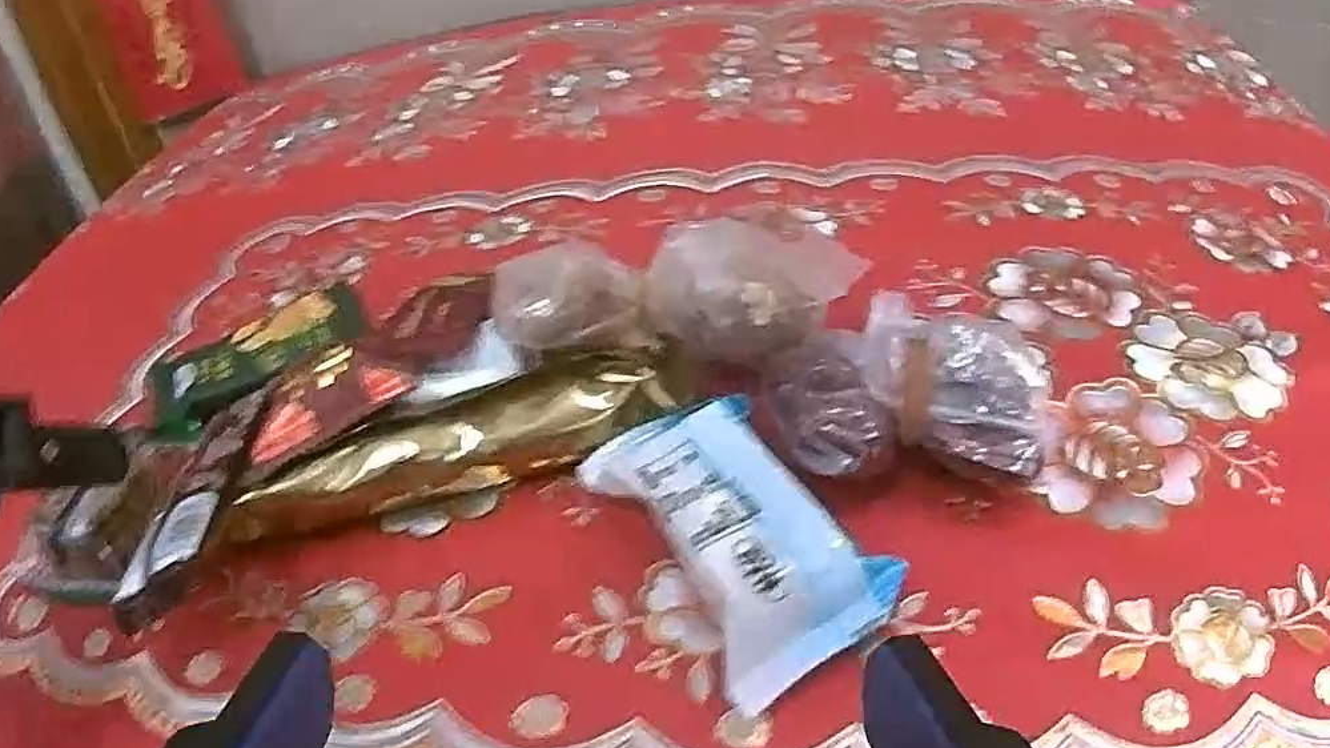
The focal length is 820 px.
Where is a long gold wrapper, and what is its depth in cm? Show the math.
Pixel: (545, 417)
Opposite edges: (435, 409), (466, 493)
Size in the image = sqrt((466 - 435)**2 + (493 - 409)**2) = 90 px
True size ~ 2.6 cm
Distance from the camera = focal length * true size / size in the image = 820 * 2.6 / 90 = 23.7 cm
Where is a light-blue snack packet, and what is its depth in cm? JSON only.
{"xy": [774, 567], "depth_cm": 17.7}
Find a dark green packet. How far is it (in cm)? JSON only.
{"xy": [197, 381], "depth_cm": 30.1}
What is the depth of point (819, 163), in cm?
34.8
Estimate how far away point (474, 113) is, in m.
0.474
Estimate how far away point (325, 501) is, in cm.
22.8
